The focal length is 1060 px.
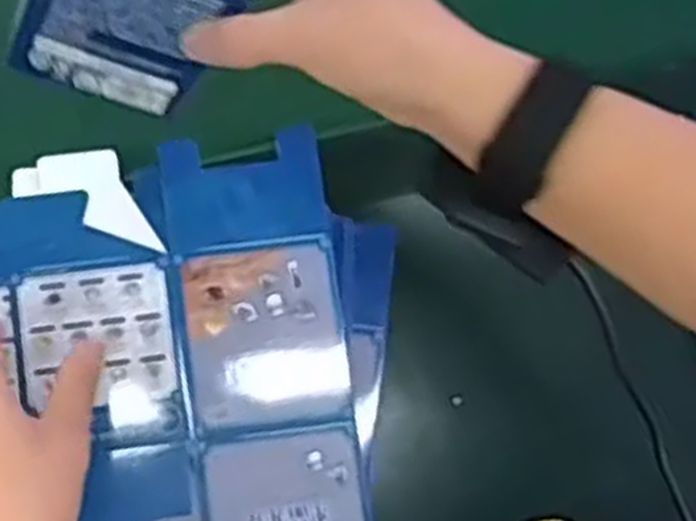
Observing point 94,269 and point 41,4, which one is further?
point 94,269

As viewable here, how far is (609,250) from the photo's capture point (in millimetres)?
414

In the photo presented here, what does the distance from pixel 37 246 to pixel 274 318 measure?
0.397ft

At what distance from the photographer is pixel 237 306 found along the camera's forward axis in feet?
1.69

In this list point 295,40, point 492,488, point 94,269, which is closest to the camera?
point 295,40

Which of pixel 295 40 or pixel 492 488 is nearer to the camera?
pixel 295 40

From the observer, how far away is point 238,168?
52.5 cm

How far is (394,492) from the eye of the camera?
63.9 centimetres

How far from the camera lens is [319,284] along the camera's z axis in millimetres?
524

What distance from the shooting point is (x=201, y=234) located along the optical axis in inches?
20.35

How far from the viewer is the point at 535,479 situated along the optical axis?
0.64 m

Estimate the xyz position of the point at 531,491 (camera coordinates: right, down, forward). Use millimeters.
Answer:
(101, 131, 635)

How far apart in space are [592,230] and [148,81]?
0.19 metres

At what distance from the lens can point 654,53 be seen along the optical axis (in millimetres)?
1049

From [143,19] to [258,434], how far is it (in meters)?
0.21

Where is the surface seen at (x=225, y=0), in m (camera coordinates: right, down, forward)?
(-0.048, -0.102, 0.411)

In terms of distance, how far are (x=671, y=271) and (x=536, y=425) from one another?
25.1cm

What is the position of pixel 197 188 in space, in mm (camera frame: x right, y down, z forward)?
(-74, -36, 516)

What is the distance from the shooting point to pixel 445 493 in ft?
2.10

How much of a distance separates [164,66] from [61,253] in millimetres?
117

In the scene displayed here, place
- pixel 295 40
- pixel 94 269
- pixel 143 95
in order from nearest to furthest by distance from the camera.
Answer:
pixel 295 40
pixel 143 95
pixel 94 269

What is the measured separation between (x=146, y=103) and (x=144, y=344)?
120mm

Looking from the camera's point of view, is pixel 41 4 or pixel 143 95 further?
pixel 143 95
